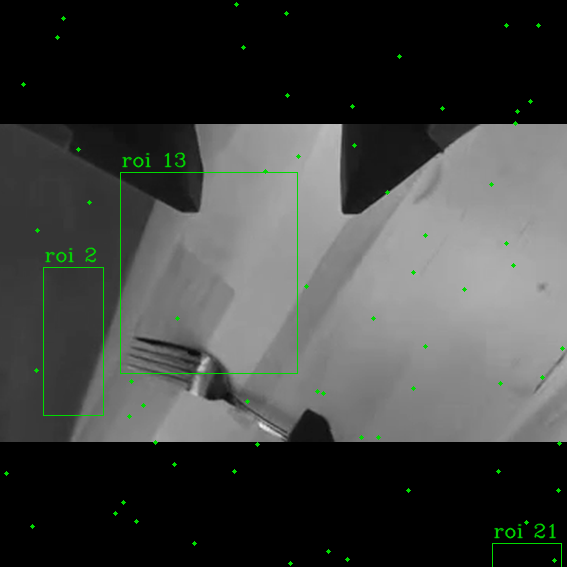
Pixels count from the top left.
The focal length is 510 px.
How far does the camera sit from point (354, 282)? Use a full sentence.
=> In camera coordinates, point (354, 282) has a depth of 22.3 cm.
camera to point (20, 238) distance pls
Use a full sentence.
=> The range from the camera to point (20, 238) is 20.8 cm.
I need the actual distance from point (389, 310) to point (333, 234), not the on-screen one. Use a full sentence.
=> distance from point (389, 310) to point (333, 234) is roughly 4.2 cm
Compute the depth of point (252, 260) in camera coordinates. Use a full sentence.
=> The range from the camera to point (252, 260) is 24.7 cm.
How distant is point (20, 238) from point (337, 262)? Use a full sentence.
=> The distance separating point (337, 262) and point (20, 238) is roughly 13.2 cm.
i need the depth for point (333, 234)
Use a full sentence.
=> The estimated depth of point (333, 234) from the camera is 22.5 cm.
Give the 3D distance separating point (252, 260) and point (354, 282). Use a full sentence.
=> A string stretched from point (252, 260) to point (354, 282) would measure 5.4 cm.
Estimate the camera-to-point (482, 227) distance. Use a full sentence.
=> Point (482, 227) lies at roughly 19.4 cm from the camera.
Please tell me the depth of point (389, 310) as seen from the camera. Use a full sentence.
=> Point (389, 310) lies at roughly 21.7 cm from the camera.
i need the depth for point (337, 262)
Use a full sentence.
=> In this image, the depth of point (337, 262) is roughly 22.5 cm.
